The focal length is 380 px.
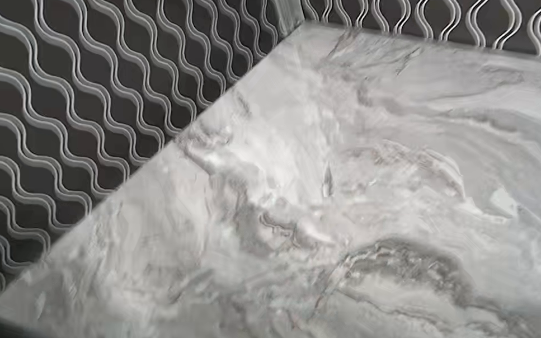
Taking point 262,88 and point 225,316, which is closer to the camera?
point 225,316

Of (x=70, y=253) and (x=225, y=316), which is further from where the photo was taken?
(x=70, y=253)

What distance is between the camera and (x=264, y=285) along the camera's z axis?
0.405m

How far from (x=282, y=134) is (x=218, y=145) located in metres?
0.105

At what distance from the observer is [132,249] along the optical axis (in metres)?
0.497

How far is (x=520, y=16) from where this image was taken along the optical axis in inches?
20.39

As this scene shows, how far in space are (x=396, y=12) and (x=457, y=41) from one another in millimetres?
111

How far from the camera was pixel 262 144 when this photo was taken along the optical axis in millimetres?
557

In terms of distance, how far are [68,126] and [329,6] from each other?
0.519m

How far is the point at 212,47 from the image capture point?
709mm

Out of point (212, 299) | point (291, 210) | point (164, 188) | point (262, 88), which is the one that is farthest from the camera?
point (262, 88)

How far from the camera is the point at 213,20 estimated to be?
0.694 meters

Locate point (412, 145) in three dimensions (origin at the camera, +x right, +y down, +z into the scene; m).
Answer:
(0.176, -0.027, 0.468)

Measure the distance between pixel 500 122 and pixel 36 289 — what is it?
62.9cm

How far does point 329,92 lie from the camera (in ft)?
1.928

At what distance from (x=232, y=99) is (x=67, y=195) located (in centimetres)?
31.0

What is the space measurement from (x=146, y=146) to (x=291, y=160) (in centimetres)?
30.4

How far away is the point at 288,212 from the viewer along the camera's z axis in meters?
0.458

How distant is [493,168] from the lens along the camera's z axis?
41.4cm

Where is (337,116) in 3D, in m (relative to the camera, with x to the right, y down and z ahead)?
(0.095, -0.072, 0.545)

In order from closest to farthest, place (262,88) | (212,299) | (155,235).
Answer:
(212,299) → (155,235) → (262,88)

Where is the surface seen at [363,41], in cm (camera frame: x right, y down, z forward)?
(16.1, -20.8, 65.1)

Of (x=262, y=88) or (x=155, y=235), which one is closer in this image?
(x=155, y=235)
